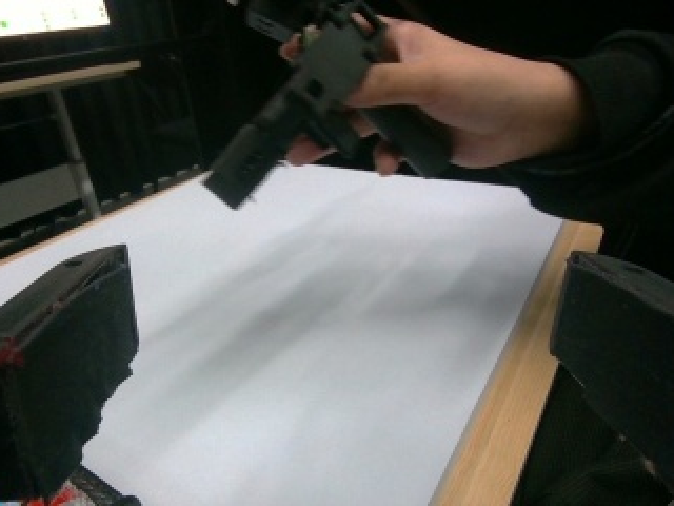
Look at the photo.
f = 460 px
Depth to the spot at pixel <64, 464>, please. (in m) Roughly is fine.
0.07
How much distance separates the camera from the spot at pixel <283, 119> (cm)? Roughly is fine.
23
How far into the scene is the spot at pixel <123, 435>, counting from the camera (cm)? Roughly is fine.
27
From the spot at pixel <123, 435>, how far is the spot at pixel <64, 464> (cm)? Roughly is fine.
23
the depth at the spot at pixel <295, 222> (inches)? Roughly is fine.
21
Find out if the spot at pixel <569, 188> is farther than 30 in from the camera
No.
